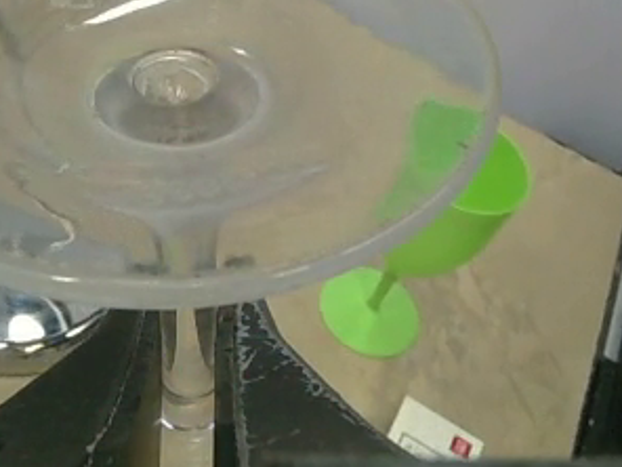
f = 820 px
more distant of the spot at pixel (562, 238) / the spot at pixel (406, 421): the spot at pixel (562, 238)
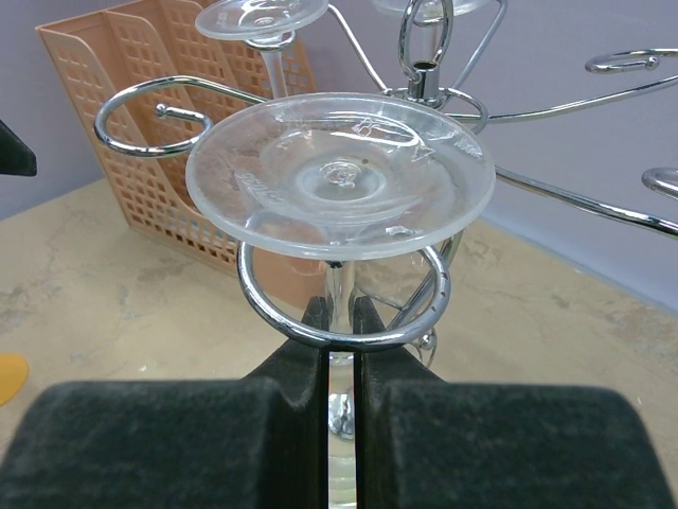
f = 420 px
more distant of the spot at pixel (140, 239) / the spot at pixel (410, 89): the spot at pixel (140, 239)
